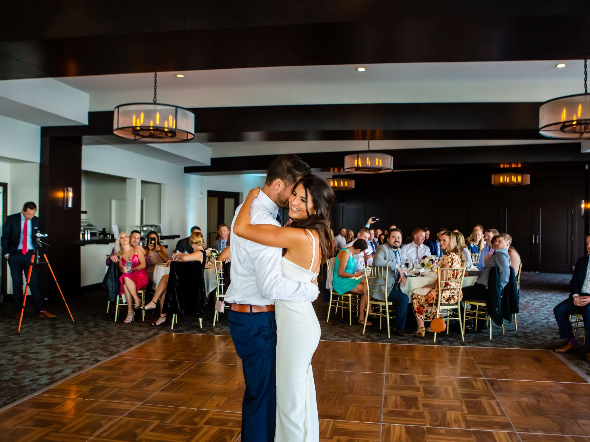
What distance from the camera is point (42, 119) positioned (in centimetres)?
729

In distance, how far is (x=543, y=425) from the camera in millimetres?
3129

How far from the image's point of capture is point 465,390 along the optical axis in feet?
12.4

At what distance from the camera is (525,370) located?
4.33 meters

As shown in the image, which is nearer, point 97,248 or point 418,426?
point 418,426

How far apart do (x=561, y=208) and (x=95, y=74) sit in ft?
46.2

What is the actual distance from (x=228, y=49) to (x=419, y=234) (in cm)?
476

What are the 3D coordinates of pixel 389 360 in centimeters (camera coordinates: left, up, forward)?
(-98, -144, 467)

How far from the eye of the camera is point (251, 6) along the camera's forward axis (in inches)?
140

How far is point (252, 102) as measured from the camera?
713cm

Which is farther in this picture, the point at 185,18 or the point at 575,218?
the point at 575,218

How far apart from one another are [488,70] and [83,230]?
347 inches

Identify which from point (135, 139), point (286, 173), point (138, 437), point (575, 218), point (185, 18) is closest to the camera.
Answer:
point (286, 173)

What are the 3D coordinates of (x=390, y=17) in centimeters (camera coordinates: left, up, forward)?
(-72, 152, 338)

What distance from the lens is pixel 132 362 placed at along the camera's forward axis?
14.8 feet

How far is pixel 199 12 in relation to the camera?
11.8ft

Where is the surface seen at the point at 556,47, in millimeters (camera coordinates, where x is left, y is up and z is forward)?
(-2236, 1487, 3838)

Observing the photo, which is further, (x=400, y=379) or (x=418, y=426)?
(x=400, y=379)

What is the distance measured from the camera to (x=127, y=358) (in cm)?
464

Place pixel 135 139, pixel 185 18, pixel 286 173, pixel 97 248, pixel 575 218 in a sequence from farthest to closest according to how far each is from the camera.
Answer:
pixel 575 218 > pixel 97 248 > pixel 135 139 > pixel 185 18 > pixel 286 173

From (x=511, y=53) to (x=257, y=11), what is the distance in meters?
2.29

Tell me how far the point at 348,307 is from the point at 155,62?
14.0 feet

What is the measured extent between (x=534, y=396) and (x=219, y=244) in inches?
220
